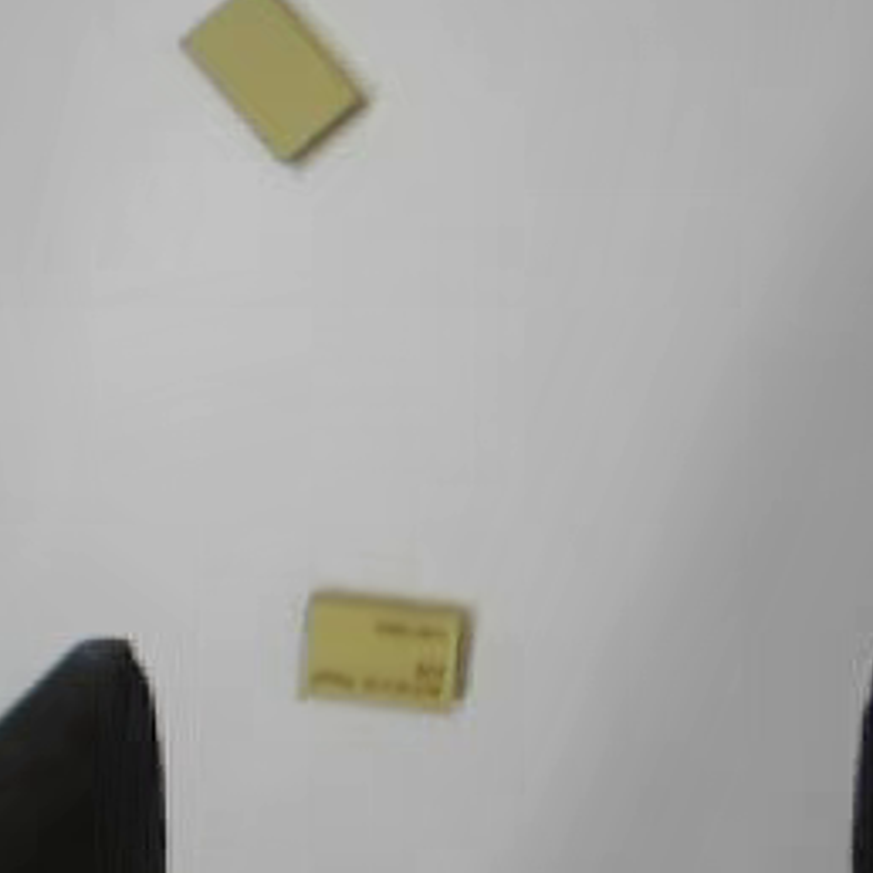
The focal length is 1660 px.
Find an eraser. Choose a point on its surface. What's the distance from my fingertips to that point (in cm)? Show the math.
Where the fingertips would meet: at (515, 757), depth ≈ 12.1 cm
Eraser: at (387, 647), depth ≈ 33.7 cm
Forward = object depth − fingertip depth = 33.7 − 12.1 = 21.6 cm
Right of the fingertips ≈ -2.8 cm
Down from the fingertips ≈ 2.3 cm
Distance = √(forward² + right² + down²) = √(21.6² + (-2.8)² + 2.3²) = 21.9 cm
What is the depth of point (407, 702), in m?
0.34
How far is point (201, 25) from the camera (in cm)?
32.6
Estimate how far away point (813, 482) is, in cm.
34.1
